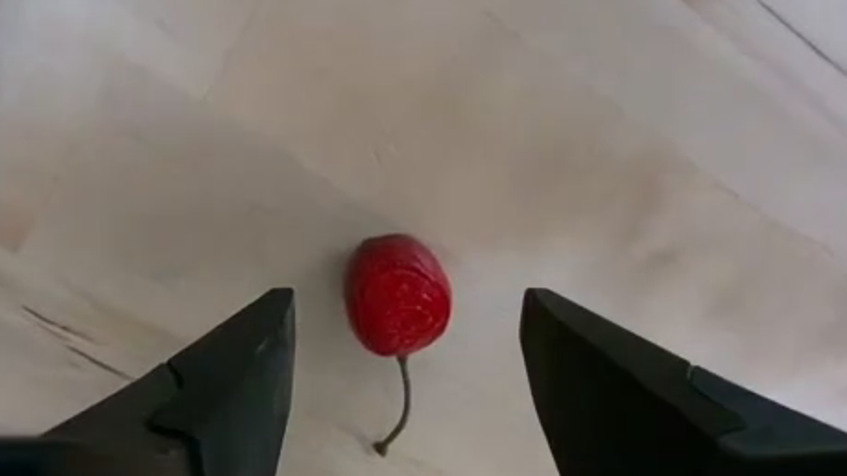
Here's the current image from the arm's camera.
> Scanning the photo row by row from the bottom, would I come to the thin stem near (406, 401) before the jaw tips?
yes
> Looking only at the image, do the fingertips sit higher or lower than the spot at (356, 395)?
higher
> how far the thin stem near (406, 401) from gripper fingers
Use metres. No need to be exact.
0.04
